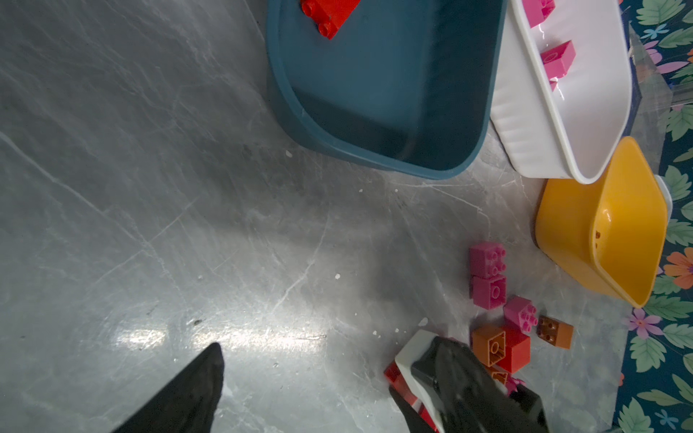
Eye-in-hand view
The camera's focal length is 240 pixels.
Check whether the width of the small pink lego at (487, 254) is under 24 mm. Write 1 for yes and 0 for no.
0

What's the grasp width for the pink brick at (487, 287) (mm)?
~39 mm

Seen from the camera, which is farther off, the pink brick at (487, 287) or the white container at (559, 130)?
The pink brick

